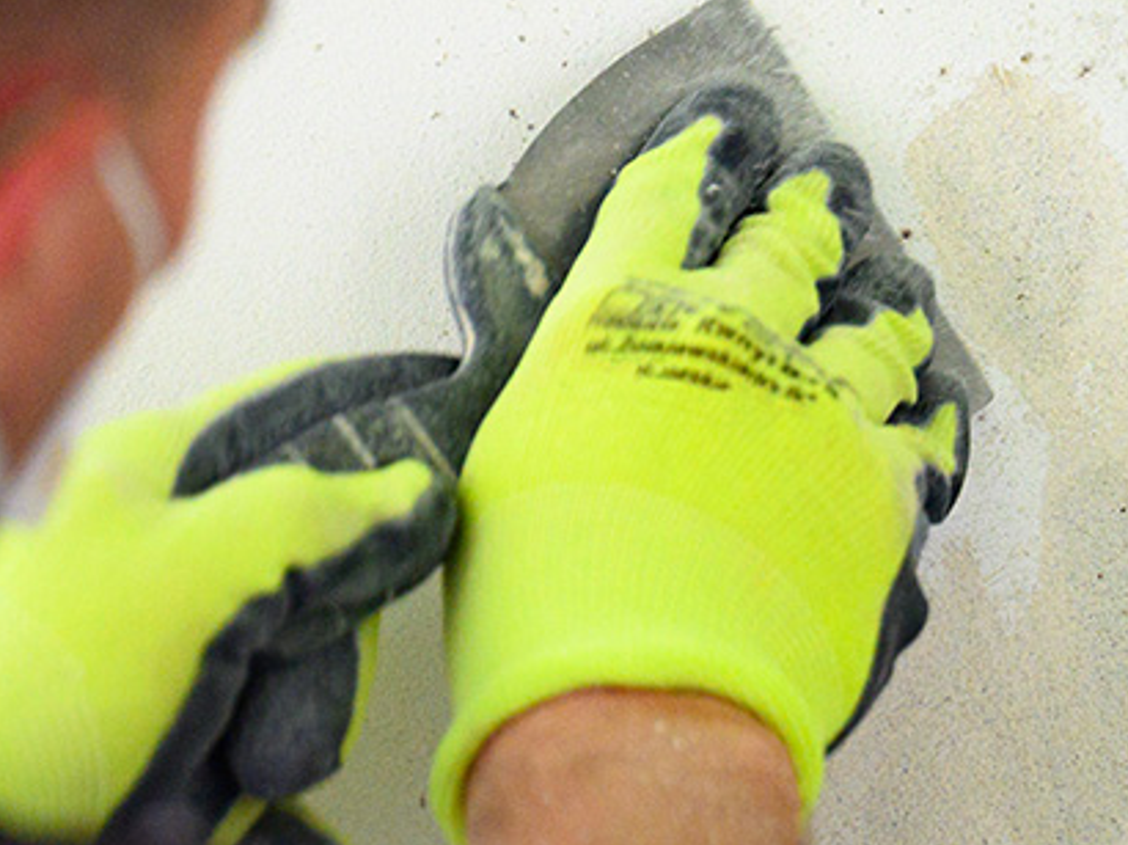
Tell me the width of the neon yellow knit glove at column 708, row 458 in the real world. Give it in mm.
Somewhere near 102mm.
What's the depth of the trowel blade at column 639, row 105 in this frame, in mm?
Roughly 514mm from the viewpoint.
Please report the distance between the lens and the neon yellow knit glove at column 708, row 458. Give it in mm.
Estimated at 413mm.
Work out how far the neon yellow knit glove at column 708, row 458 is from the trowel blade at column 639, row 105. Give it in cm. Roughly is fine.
That's roughly 14cm.
